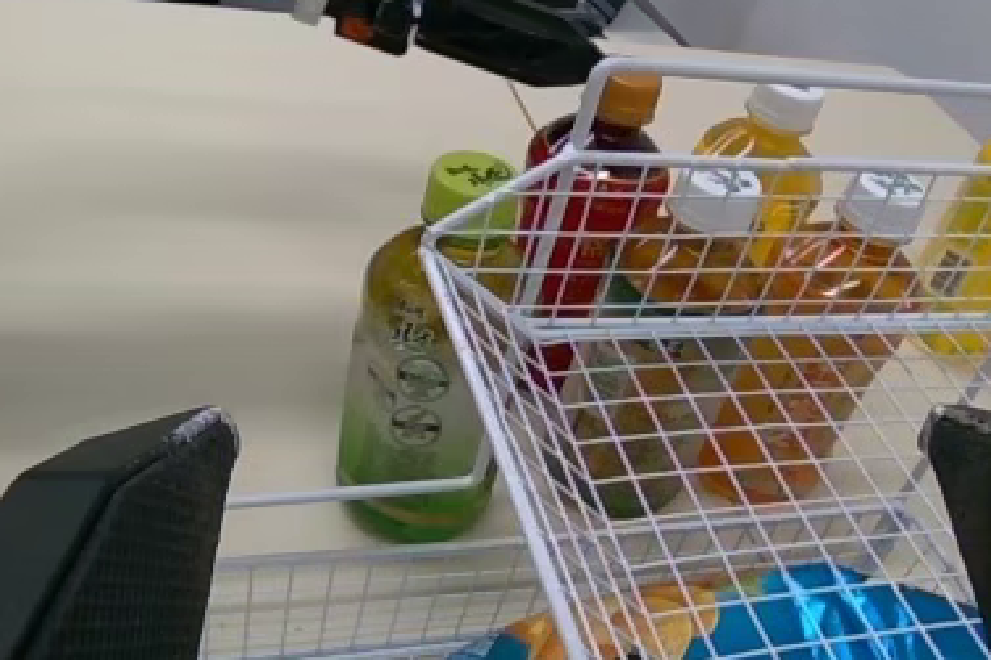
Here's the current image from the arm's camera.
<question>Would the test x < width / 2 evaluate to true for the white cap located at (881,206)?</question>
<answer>No.</answer>
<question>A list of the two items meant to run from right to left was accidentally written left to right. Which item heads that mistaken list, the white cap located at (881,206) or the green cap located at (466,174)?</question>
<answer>The green cap.</answer>
